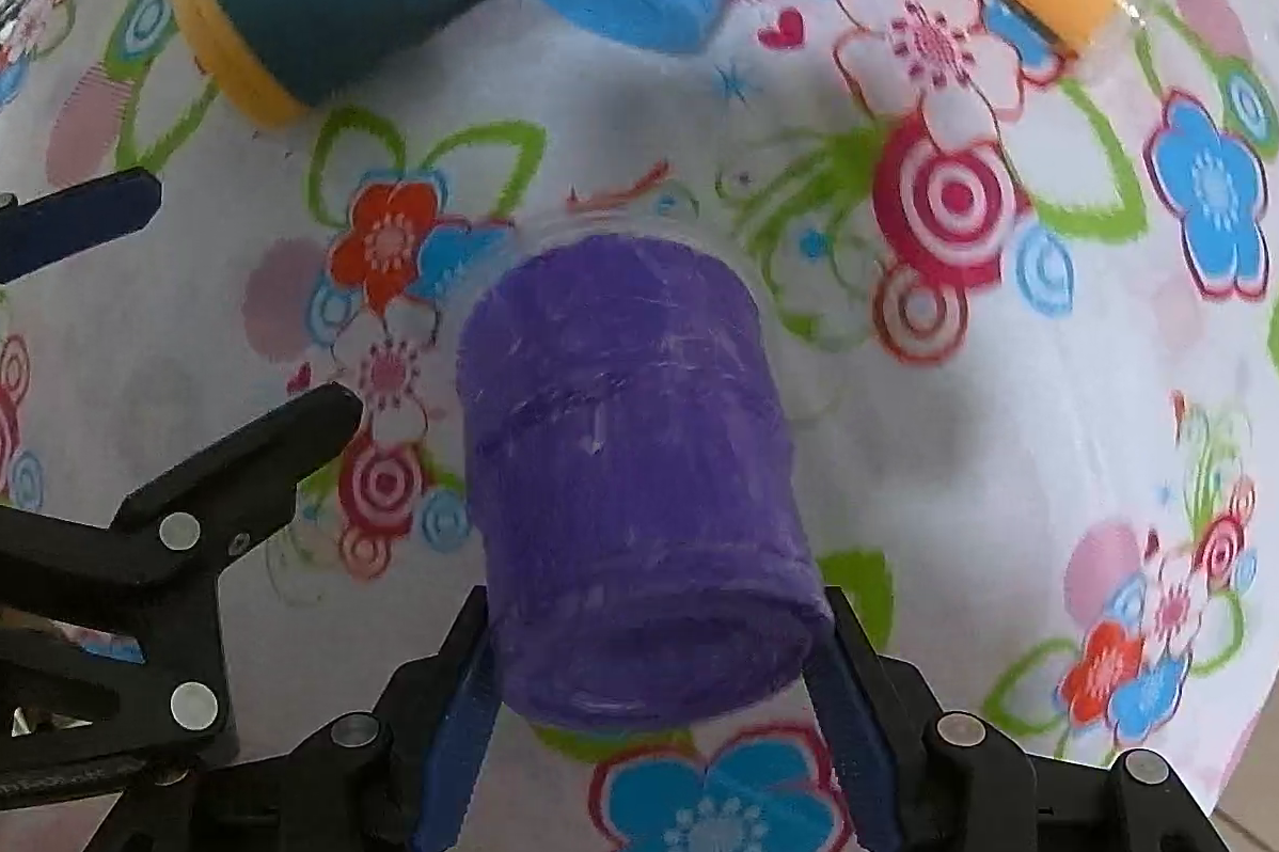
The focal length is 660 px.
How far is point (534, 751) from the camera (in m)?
0.179
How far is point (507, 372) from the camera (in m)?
0.100
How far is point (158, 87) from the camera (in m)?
0.173
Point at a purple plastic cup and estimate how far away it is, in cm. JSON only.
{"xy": [658, 594], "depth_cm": 8.1}
